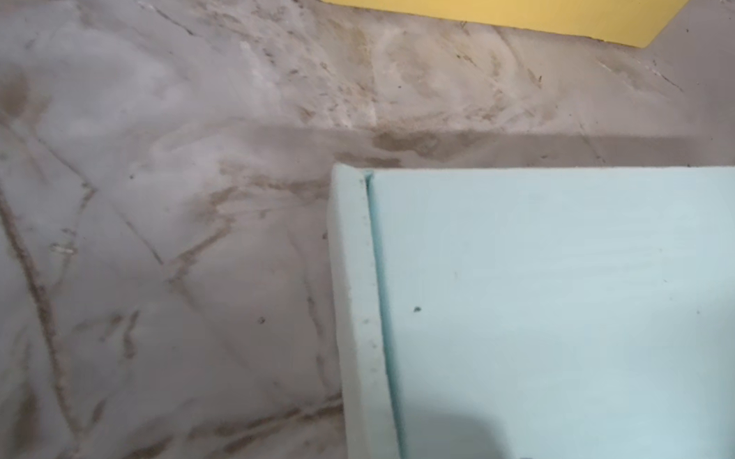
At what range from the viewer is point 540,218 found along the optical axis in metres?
0.114

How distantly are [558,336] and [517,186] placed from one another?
3.6 centimetres

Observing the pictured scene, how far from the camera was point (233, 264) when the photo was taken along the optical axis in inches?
5.48

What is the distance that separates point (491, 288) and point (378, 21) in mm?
111

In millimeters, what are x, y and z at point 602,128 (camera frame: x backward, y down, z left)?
(-181, -39, -98)

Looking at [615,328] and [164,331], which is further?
[164,331]

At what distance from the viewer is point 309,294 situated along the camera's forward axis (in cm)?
14.0

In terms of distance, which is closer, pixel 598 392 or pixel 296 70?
pixel 598 392

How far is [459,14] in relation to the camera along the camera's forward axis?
17.6 cm

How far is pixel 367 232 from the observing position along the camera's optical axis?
0.104 meters

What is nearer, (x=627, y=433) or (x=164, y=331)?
(x=627, y=433)

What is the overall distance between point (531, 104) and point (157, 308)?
14.2cm

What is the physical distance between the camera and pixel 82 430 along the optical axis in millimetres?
122

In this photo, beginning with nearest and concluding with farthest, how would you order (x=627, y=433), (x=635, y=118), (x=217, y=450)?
(x=627, y=433), (x=217, y=450), (x=635, y=118)

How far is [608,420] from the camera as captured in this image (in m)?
0.102

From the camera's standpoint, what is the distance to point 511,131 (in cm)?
17.1

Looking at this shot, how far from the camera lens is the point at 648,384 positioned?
0.106 m

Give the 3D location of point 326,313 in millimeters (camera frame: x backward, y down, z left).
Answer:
(-139, 23, 10)

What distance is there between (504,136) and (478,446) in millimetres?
109

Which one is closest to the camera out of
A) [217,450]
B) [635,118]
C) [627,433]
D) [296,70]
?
[627,433]

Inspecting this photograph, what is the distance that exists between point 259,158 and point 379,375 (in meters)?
0.080

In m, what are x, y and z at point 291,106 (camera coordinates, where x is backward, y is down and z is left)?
(-0.157, -0.037, 0.023)

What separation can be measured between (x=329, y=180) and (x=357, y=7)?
0.066m
